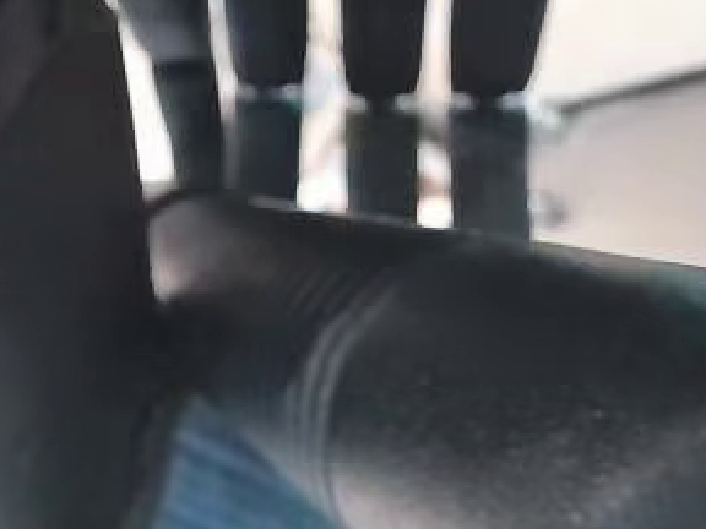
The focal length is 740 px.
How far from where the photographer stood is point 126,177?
0.242 feet

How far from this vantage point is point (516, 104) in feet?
0.425

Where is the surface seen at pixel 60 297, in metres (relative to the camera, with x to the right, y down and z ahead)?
(-0.027, 0.003, 0.066)

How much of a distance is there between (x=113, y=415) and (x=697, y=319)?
57mm

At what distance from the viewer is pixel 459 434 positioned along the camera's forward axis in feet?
0.198

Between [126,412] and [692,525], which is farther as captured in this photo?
[126,412]

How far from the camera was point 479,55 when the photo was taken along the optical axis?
0.398 ft

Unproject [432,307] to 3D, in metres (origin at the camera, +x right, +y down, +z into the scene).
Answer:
(0.007, 0.004, 0.068)

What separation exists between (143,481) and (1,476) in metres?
0.023

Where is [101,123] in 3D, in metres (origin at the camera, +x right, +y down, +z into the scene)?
(-0.024, -0.014, 0.068)

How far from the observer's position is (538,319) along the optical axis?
2.47 inches

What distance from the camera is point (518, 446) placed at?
0.188 ft

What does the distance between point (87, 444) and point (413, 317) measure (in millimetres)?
37

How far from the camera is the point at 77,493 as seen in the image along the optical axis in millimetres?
77

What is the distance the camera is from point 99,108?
0.068 meters

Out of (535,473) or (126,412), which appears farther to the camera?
(126,412)

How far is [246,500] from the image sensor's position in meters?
0.102
